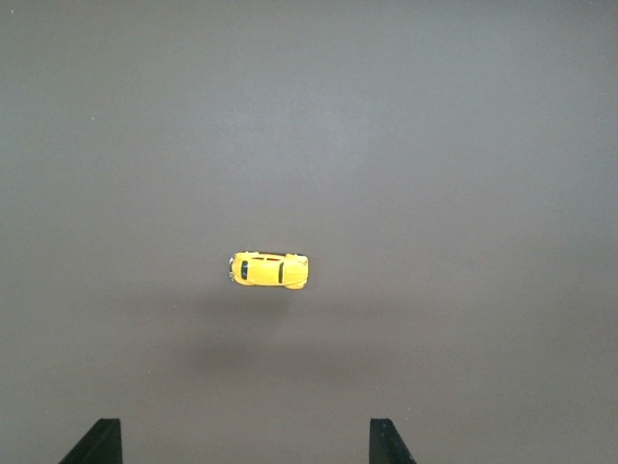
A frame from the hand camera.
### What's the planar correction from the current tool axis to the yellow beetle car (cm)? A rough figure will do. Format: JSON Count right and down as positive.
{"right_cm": 0, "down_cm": -2}

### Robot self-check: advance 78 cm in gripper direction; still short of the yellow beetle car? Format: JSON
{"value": false}

